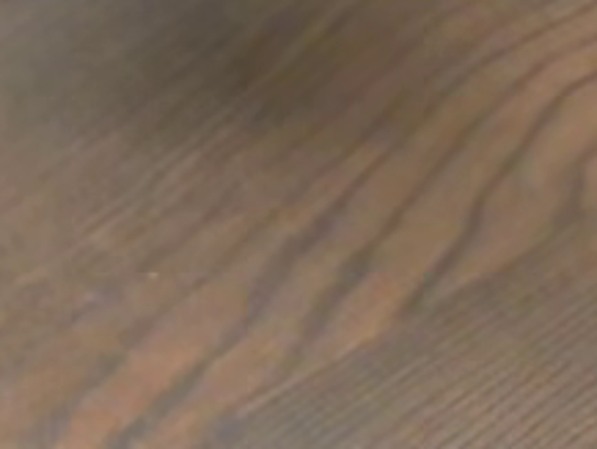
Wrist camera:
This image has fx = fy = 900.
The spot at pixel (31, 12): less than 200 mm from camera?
No
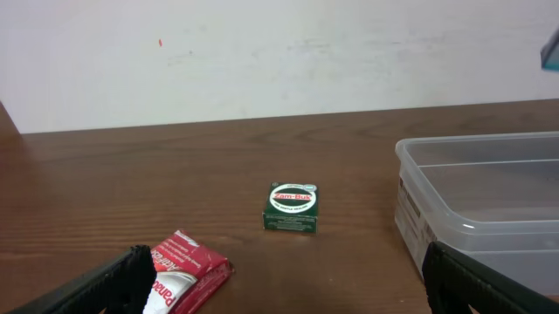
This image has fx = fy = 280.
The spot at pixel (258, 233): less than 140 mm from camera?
No
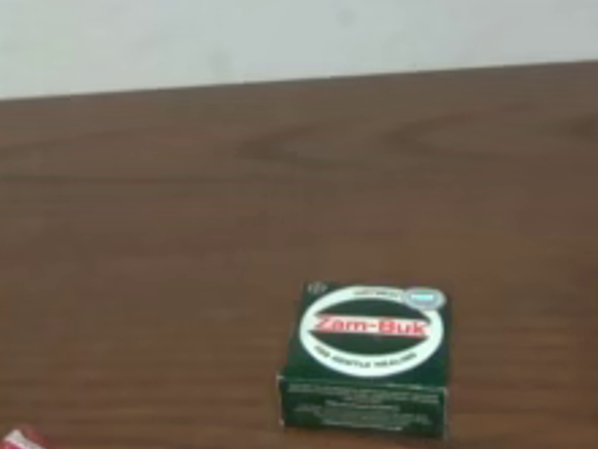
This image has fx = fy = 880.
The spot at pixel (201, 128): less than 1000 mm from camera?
Yes
